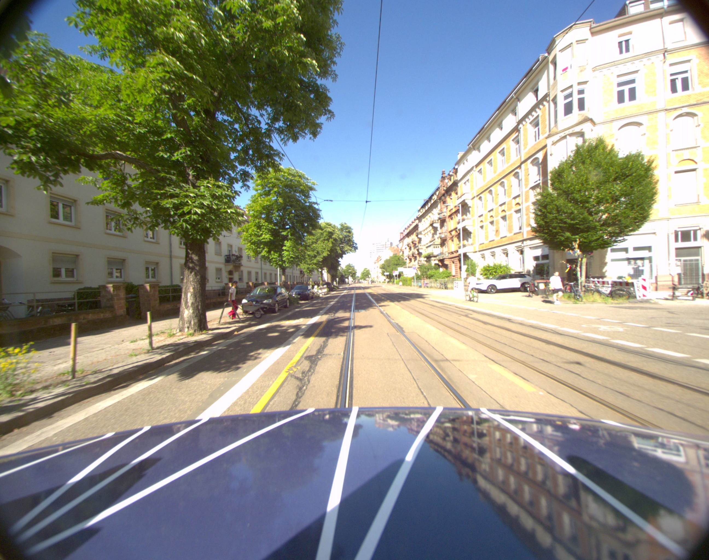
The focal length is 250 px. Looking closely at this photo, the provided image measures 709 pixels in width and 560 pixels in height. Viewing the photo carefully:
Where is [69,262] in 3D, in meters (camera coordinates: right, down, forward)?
(-15.37, -1.08, 13.38)

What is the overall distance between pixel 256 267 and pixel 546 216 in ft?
115

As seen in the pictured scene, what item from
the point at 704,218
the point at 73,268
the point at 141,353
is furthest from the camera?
the point at 704,218

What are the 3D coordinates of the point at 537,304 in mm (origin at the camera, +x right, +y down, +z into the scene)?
(10065, 1213, 13809)

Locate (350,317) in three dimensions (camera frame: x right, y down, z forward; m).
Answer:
(-0.26, 1.57, 11.36)

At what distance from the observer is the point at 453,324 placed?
8.56 metres

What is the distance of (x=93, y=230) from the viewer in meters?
14.5

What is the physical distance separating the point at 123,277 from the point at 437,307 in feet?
65.6

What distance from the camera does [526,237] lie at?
24208 millimetres

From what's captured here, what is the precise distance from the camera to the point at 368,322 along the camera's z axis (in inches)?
379

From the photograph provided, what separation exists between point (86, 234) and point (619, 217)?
1152 inches

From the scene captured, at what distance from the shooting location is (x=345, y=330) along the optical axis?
27.7 feet

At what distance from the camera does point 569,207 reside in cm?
1388

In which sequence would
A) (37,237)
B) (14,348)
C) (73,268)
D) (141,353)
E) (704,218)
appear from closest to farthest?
(141,353)
(14,348)
(37,237)
(73,268)
(704,218)

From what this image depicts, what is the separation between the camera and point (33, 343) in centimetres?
698

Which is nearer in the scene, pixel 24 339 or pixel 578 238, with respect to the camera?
pixel 24 339

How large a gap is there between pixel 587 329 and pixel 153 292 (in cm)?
1639

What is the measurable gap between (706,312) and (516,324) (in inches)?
328

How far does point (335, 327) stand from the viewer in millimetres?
9015

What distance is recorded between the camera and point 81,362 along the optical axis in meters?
5.59

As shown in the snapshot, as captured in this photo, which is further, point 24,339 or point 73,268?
point 73,268

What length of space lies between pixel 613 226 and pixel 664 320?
900 centimetres

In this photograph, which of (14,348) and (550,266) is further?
(550,266)
